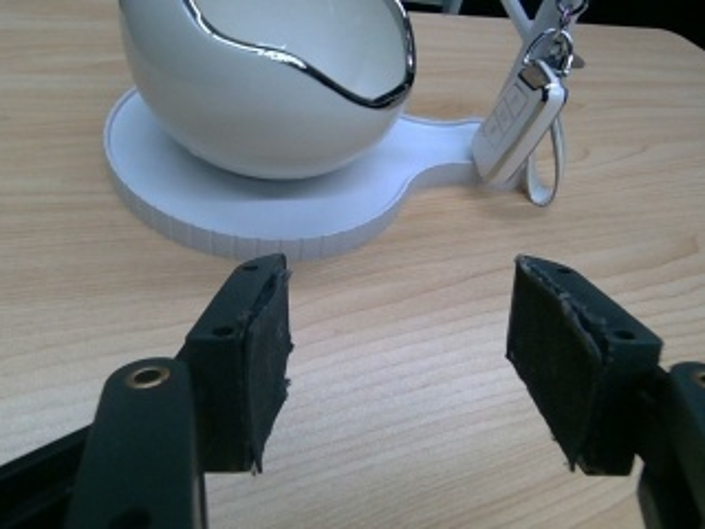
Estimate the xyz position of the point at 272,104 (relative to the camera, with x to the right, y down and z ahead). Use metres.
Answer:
(-0.031, -0.061, 0.184)

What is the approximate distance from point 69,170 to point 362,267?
157 mm

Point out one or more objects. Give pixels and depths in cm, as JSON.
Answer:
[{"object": "key fob", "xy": [518, 124], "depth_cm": 24.7}]

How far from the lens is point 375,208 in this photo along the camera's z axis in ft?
0.81

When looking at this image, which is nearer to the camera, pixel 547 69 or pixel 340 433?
pixel 340 433

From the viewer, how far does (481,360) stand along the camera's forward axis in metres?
0.21

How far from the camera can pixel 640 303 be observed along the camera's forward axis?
10.16 inches

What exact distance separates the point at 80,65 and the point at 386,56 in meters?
0.20

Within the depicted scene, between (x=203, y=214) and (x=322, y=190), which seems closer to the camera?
(x=203, y=214)

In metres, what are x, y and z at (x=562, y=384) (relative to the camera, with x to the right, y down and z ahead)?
(0.036, 0.021, 0.081)

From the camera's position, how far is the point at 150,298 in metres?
0.20

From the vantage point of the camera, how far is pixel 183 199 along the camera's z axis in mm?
226

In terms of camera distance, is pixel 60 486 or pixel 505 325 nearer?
pixel 60 486

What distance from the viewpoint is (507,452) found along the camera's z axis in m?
0.19

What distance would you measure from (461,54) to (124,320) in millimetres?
377

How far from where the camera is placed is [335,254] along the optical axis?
0.782 ft

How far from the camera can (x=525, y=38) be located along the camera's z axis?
0.861ft

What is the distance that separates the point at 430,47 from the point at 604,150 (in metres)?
0.18
